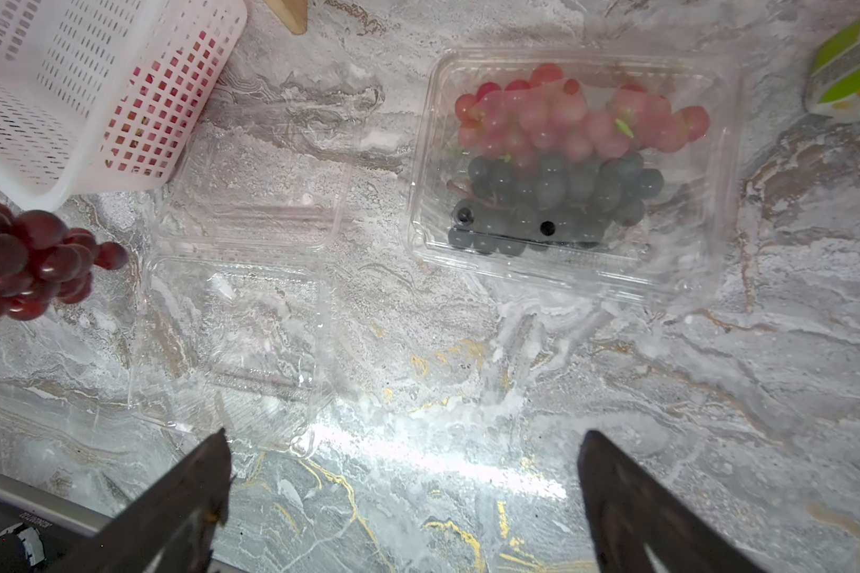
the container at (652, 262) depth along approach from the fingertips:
0.153 m
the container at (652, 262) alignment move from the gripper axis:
0.172 m to the right, then 0.027 m down
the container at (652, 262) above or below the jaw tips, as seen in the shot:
above
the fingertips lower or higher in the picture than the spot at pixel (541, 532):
higher
